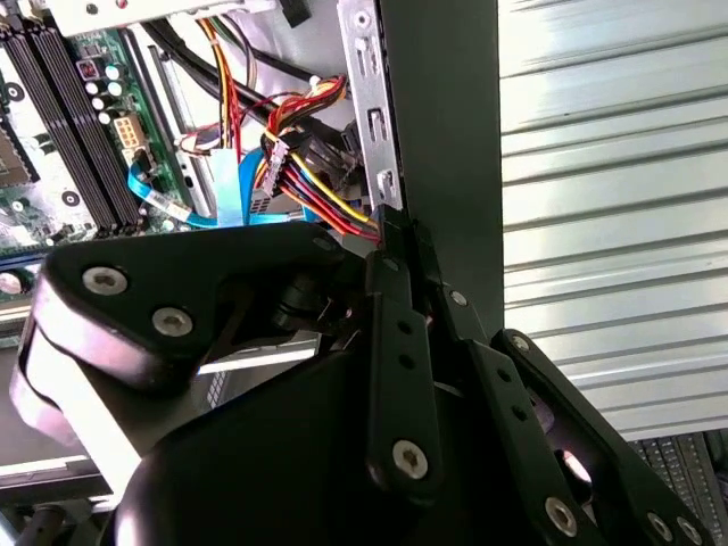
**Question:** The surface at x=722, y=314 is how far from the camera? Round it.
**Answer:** It's roughly 17 inches from the lens.

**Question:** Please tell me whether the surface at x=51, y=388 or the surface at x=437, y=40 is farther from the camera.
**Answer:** Looks like the surface at x=437, y=40.

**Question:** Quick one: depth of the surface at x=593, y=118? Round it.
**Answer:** That's 13 inches.

